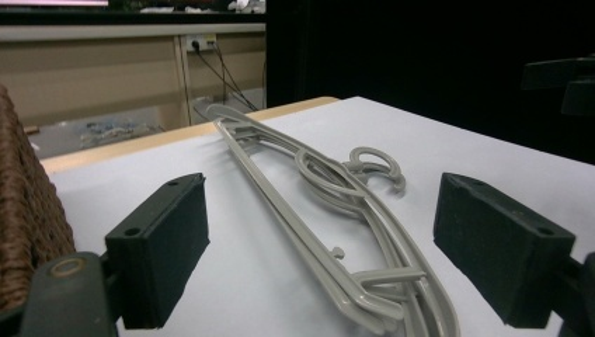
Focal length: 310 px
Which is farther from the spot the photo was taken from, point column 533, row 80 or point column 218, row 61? Point column 218, row 61.
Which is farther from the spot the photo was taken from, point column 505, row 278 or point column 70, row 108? Point column 70, row 108.
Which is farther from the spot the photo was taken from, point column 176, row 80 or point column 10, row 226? Point column 176, row 80.
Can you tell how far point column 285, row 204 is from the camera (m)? 0.268 meters.
